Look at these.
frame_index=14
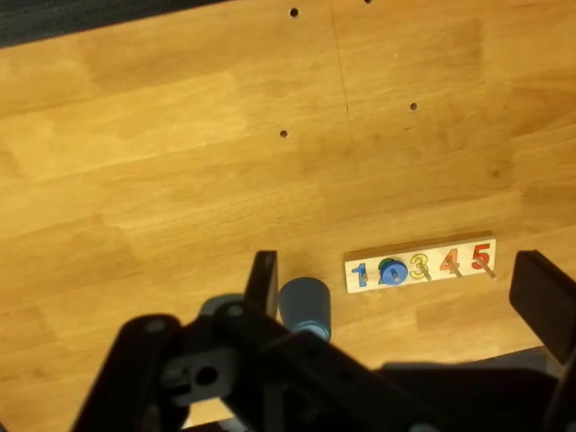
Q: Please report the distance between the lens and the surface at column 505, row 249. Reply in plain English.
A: Around 0.613 metres.
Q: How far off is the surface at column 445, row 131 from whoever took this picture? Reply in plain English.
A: It's about 0.536 metres away.
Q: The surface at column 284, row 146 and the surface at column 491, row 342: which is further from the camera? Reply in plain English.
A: The surface at column 491, row 342 is the farther one.
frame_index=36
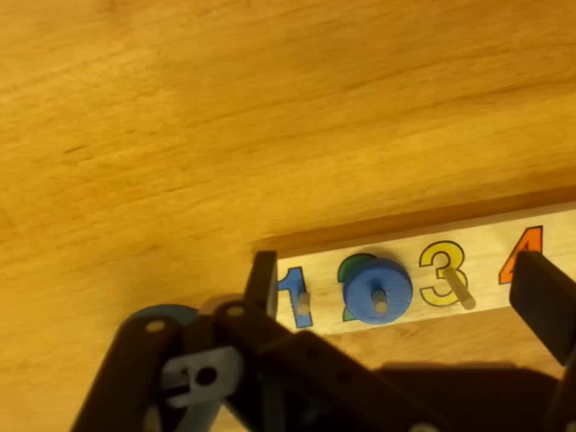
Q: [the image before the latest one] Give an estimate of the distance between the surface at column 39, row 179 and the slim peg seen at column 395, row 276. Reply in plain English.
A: 0.465 metres or so.
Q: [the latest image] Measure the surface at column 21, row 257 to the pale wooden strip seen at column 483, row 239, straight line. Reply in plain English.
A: They're about 0.257 metres apart.
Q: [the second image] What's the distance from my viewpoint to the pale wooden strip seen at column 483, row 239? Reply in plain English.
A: It's about 0.232 metres away.
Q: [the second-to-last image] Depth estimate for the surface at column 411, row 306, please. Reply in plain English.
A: Roughly 0.649 metres.
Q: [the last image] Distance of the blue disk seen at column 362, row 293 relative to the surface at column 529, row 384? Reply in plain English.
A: Just about 0.150 metres.
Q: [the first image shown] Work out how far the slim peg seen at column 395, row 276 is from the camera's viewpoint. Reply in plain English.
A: Roughly 0.605 metres.
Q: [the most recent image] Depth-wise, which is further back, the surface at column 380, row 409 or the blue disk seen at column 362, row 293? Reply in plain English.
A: The blue disk seen at column 362, row 293 is more distant.
